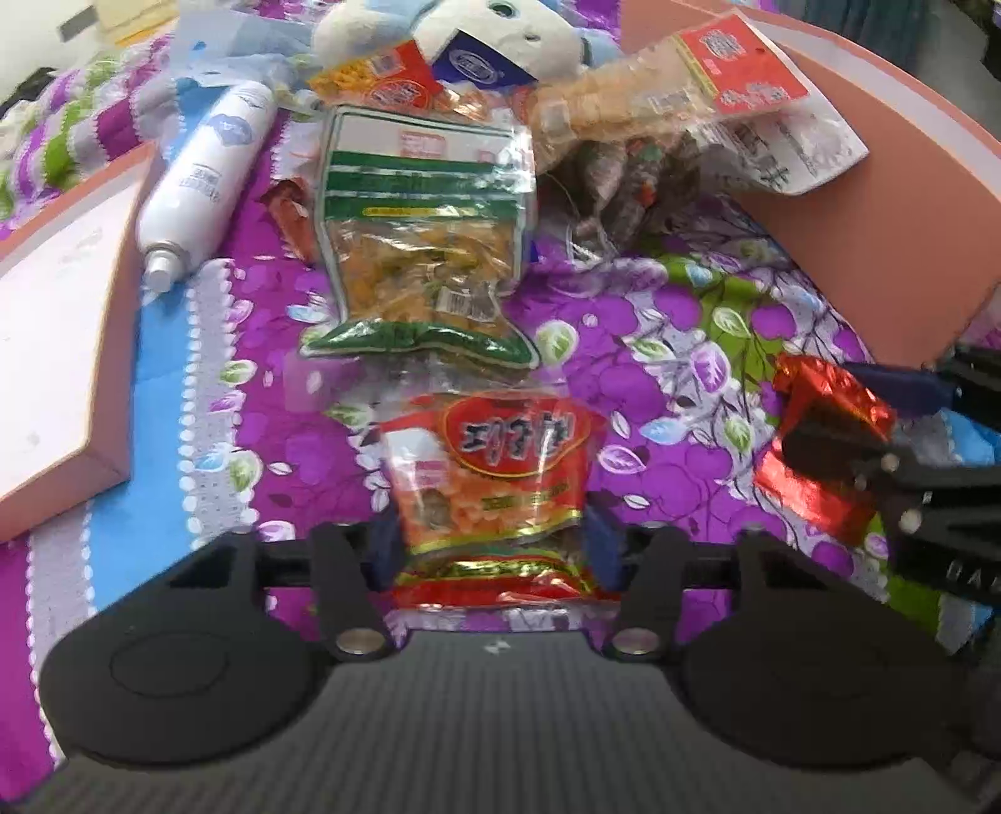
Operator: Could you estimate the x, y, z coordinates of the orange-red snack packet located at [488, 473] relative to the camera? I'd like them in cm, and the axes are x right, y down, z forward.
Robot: (-0.3, 2.5, 14.1)
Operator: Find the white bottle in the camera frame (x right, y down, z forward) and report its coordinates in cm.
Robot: (-17.6, -9.2, 20.5)
